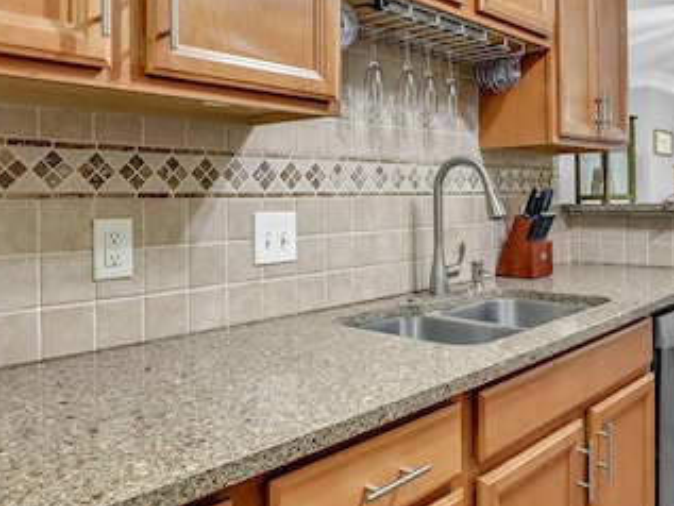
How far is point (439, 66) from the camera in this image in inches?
81.1

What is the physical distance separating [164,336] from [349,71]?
854mm

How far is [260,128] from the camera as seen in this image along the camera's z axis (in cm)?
157

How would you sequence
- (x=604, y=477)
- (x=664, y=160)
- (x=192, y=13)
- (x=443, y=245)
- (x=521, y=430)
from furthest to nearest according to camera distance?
(x=664, y=160) > (x=443, y=245) > (x=604, y=477) > (x=521, y=430) > (x=192, y=13)

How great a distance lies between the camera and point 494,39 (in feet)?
6.16

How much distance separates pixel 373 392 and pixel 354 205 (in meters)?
0.87

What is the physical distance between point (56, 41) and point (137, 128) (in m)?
0.43

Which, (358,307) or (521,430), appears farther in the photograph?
(358,307)

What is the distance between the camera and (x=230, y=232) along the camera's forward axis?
5.01 feet

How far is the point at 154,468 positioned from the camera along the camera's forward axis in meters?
0.76

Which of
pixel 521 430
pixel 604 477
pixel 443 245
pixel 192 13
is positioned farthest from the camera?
pixel 443 245

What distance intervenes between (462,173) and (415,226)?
0.32 m

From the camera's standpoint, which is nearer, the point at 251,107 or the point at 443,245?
the point at 251,107

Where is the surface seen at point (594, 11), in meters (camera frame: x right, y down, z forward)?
(0.93, -0.87, 2.20)

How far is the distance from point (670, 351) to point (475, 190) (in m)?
0.81

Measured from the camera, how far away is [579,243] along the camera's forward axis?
262 cm

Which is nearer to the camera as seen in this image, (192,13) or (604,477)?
(192,13)

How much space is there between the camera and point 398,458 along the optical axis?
102cm

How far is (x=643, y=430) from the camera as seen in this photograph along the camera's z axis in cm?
173

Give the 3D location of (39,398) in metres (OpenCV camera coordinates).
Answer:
(-0.43, 0.21, 1.04)

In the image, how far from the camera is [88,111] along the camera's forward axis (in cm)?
130

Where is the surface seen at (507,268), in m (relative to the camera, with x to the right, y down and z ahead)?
(0.60, 0.05, 2.25)

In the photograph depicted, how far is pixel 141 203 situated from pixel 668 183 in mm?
6782
